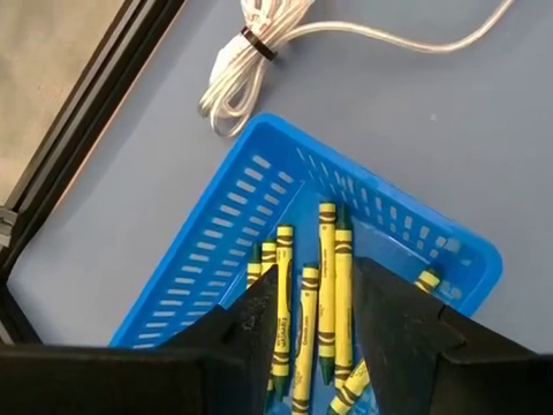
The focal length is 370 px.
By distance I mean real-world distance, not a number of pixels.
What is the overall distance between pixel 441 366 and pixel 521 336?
13.6 centimetres

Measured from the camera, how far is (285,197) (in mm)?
204

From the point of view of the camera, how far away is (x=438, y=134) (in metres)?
0.19

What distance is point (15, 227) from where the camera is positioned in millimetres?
266

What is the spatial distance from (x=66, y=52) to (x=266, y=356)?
1791 mm

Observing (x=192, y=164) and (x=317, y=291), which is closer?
(x=317, y=291)

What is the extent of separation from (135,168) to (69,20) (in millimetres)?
1655

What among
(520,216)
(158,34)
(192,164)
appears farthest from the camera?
(158,34)

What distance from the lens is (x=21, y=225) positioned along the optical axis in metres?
0.27

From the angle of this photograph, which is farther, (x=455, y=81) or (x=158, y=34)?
(x=158, y=34)

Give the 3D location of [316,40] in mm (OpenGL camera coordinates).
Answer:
(23, 98, -220)

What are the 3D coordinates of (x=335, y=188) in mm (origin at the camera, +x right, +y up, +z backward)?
(28, 9, -178)

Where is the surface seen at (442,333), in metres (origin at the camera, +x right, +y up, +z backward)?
(0.028, -0.021, -0.063)

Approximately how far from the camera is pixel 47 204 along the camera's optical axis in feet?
0.91

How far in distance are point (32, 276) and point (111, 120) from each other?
0.13 m

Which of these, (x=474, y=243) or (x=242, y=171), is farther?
(x=242, y=171)

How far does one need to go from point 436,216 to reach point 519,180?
0.07 m

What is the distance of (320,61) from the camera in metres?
0.22

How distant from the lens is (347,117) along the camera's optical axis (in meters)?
0.21

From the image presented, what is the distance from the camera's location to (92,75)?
10.41 inches

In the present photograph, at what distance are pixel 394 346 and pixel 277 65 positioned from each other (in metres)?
0.19

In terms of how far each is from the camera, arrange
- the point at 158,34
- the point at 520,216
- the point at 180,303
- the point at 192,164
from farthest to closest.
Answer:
the point at 158,34, the point at 192,164, the point at 180,303, the point at 520,216

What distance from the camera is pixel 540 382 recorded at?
0.04 metres
